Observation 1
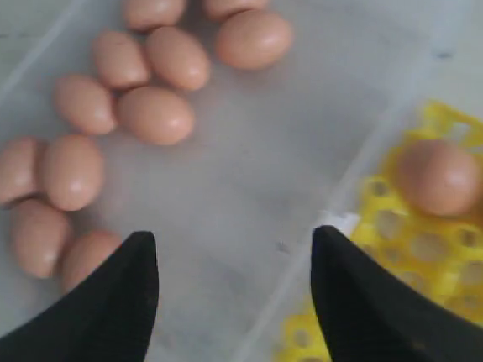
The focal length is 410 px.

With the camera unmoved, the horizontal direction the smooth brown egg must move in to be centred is right.
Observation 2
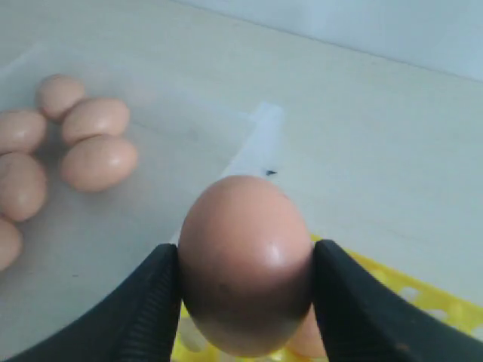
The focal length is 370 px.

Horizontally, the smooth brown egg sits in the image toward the left.
